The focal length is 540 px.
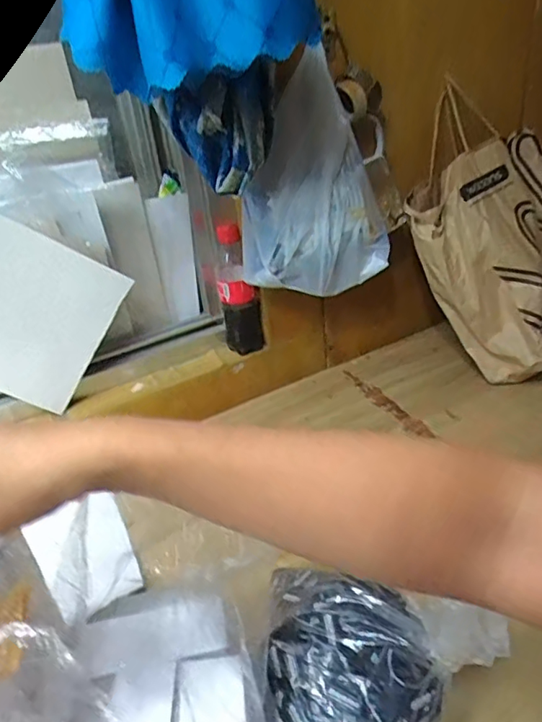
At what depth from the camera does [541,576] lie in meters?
0.23

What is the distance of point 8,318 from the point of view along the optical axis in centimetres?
67.4

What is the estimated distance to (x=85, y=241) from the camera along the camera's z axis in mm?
669

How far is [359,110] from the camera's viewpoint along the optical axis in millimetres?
683

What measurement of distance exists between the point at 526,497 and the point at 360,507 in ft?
0.24

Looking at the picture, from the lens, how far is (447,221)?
0.74 meters

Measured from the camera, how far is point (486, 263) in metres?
0.75

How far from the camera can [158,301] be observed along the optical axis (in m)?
0.78

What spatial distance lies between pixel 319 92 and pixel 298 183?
0.341ft

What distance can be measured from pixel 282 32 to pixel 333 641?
0.49 m

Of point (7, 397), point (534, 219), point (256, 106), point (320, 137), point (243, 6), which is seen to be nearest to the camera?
point (243, 6)

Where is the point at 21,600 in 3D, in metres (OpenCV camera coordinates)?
(-0.140, 0.135, 0.304)

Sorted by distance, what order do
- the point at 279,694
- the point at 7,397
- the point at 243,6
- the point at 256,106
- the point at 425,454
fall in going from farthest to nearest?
the point at 7,397
the point at 256,106
the point at 243,6
the point at 279,694
the point at 425,454

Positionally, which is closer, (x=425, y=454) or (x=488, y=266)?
(x=425, y=454)

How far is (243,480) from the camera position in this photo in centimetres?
24.9

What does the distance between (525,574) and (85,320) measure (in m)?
0.59

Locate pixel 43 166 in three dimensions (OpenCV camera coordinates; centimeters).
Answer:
(-26.4, -22.6, 62.9)

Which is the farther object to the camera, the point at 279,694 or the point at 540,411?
the point at 540,411

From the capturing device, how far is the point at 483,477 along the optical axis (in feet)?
0.81

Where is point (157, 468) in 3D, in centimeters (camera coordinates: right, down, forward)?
(-5.3, 5.0, 25.1)

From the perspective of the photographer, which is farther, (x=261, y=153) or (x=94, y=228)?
(x=94, y=228)

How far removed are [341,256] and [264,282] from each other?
106mm

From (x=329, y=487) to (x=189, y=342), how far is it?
23.51 inches
